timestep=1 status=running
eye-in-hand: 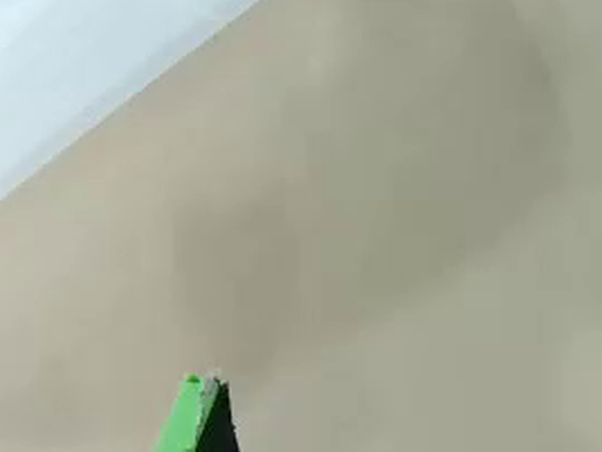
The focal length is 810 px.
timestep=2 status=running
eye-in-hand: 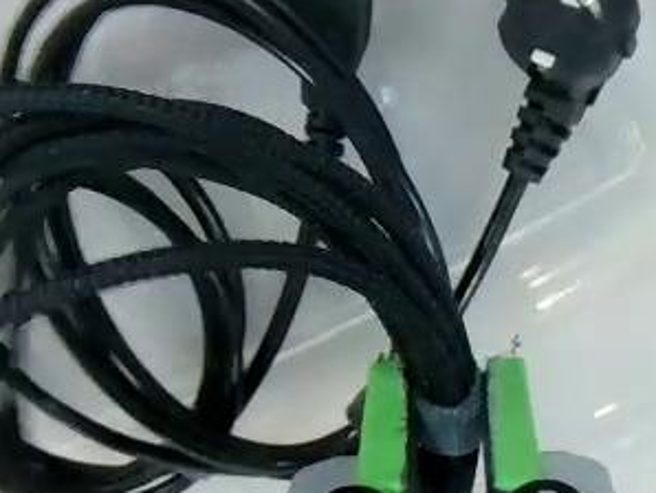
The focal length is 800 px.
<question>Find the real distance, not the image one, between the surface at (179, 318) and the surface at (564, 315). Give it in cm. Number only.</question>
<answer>13.0</answer>
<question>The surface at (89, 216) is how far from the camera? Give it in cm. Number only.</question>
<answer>24.2</answer>
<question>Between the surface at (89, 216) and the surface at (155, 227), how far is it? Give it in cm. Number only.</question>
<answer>2.3</answer>
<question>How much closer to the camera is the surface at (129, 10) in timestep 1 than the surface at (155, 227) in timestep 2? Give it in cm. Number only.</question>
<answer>4.2</answer>
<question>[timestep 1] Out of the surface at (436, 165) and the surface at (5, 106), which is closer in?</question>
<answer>surface at (5, 106)</answer>
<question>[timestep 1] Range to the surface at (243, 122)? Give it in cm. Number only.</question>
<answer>26.3</answer>
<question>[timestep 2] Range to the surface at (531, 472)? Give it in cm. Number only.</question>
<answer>11.6</answer>
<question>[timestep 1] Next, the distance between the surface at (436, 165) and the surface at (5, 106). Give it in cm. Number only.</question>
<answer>12.7</answer>
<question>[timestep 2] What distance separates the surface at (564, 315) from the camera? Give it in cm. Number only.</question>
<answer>26.4</answer>
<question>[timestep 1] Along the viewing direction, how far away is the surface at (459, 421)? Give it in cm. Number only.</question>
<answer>23.8</answer>
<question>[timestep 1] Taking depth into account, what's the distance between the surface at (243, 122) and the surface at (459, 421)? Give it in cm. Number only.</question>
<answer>11.6</answer>
